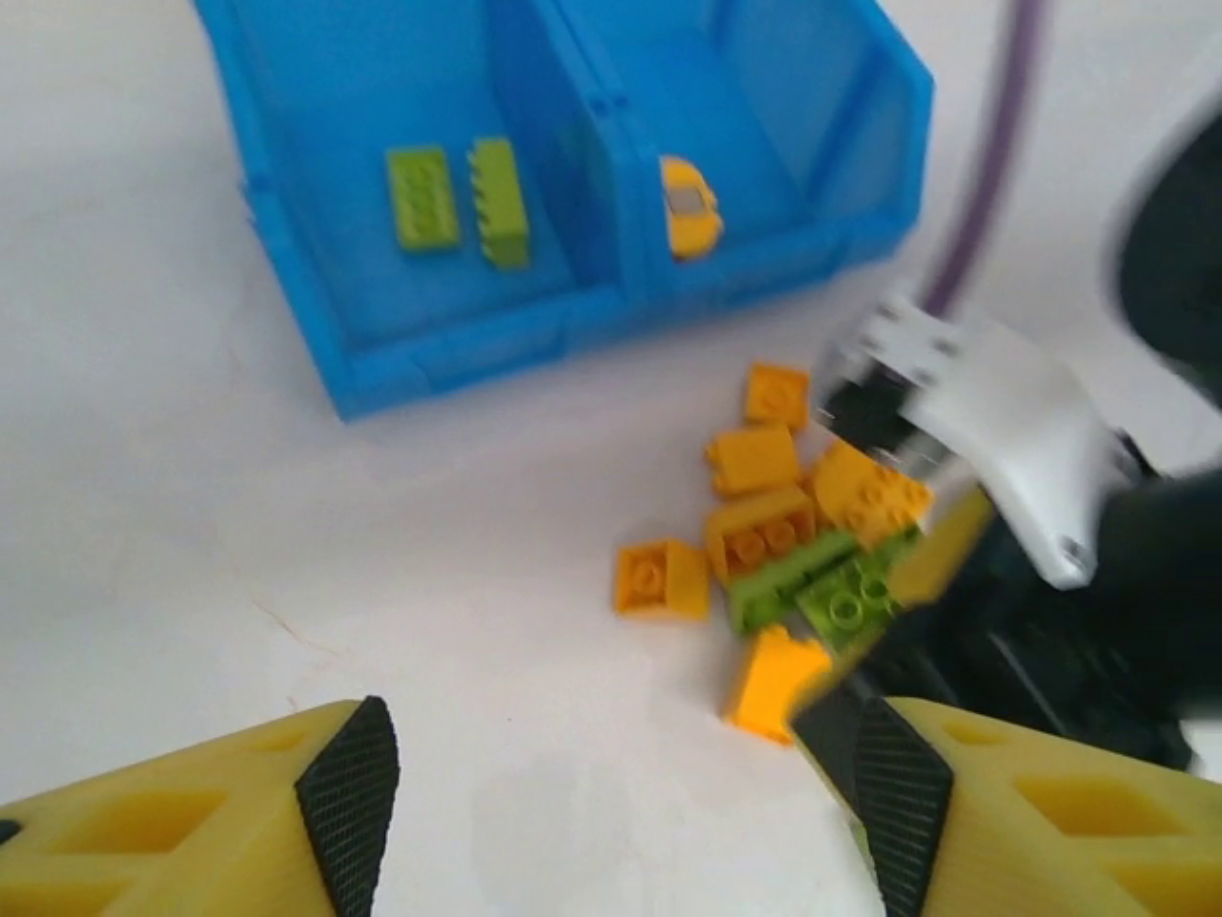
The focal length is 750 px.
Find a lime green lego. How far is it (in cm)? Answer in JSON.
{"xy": [422, 191], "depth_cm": 41.4}
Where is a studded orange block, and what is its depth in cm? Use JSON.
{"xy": [663, 574], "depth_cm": 33.8}
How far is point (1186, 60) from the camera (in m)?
0.54
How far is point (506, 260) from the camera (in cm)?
40.5
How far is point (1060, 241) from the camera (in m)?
0.46
